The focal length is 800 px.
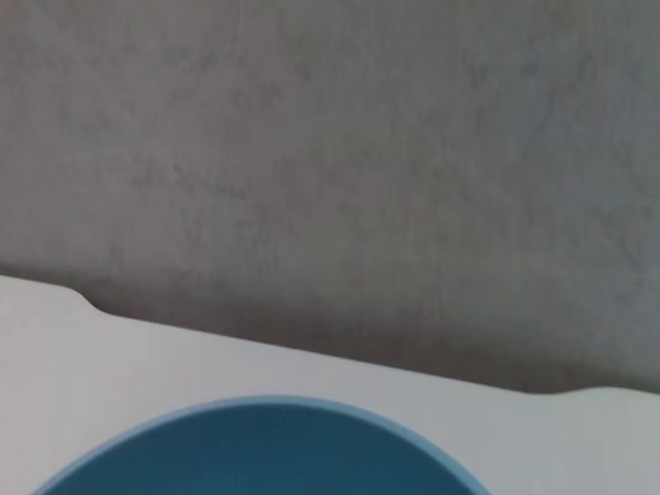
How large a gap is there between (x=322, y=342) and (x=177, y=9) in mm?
248

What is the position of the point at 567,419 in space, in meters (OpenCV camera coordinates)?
(0.143, 0.104, 0.484)

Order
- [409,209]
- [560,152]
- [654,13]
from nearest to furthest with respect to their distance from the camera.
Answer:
1. [654,13]
2. [560,152]
3. [409,209]

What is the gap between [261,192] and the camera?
54.5 centimetres

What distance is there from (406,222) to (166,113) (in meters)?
0.176

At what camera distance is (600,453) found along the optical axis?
0.459 meters

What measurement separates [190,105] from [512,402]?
0.281 m

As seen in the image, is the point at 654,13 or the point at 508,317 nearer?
the point at 654,13

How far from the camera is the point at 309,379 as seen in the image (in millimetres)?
523

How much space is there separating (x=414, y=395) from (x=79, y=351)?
0.755 ft

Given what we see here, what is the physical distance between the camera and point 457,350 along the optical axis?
552 mm

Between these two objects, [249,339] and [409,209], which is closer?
[409,209]

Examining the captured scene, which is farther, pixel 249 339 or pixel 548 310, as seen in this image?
pixel 249 339

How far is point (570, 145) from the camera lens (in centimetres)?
45.9

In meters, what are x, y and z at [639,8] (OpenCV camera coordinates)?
(0.159, -0.123, 0.415)

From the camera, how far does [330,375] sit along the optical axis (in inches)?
20.68

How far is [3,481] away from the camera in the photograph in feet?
1.467

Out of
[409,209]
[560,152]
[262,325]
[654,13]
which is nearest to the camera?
[654,13]

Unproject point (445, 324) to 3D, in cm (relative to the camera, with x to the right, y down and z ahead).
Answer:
(7.8, 5.2, 54.5)

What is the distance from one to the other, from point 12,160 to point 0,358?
15.2 cm

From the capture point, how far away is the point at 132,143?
1.849ft

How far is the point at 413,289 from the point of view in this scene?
1.773 feet

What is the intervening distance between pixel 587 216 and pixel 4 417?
37.1 centimetres
